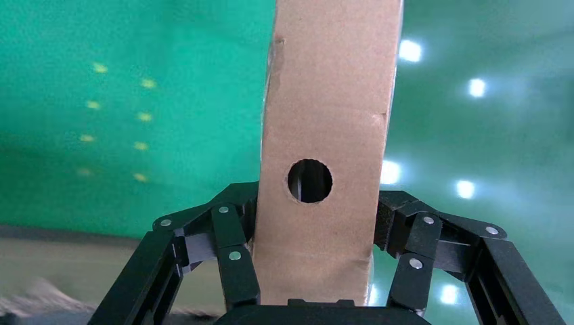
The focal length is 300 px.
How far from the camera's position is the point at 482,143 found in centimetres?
73.7

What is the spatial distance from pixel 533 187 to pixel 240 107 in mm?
827

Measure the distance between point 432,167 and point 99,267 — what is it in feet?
2.20

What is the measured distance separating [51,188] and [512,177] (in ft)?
3.27

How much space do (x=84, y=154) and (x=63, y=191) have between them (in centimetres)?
6.0

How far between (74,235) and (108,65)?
253mm

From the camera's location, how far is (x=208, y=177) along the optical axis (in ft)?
1.62

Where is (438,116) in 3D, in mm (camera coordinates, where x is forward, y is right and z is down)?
(687, 350, -115)

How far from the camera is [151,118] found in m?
0.46

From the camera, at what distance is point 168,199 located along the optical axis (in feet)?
1.54

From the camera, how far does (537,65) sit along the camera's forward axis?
80.3 centimetres

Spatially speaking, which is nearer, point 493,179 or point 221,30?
point 221,30

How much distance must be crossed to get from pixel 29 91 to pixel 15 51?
0.175 ft

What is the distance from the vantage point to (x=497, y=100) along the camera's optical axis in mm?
752

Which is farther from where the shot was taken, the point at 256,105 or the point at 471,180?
the point at 471,180

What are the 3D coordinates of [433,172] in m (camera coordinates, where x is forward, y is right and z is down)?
(0.682, 0.335, 0.017)

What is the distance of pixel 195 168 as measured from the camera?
48.6 cm

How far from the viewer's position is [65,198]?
418mm

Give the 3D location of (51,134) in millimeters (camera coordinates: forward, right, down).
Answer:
(411, -335, -44)

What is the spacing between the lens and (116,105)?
0.44m
